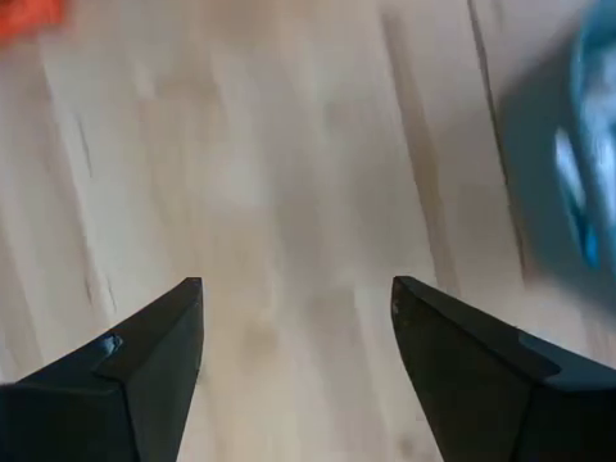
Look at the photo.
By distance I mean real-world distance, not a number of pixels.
| dist the spot at (153, 60) to the spot at (419, 146) | 14 cm. |
| viewer distance to the spot at (221, 94) | 21 cm. |
| shallower of the spot at (153, 60) and the spot at (148, 427) | The spot at (148, 427). |
| the spot at (419, 146) camera depth | 22 cm. |
